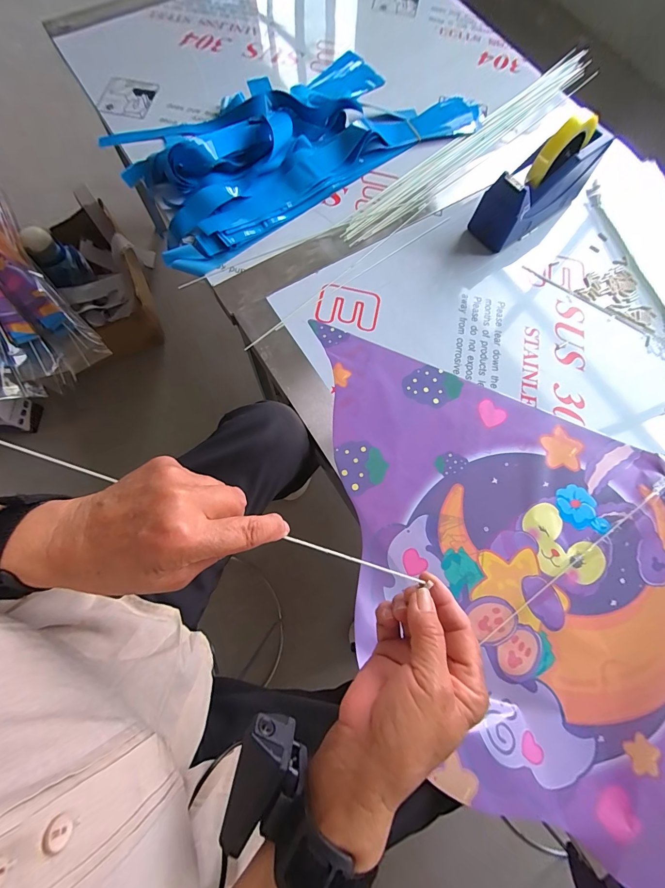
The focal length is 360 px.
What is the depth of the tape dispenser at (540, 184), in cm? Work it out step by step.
Endpoints: (476, 240), (606, 131)
True size ~ 25.5 cm
Size in the image = sqrt((606 - 476)**2 + (240 - 131)**2) = 170 px
Depth = focal length * true size / size in the image = 360 * 25.5 / 170 = 54.0 cm
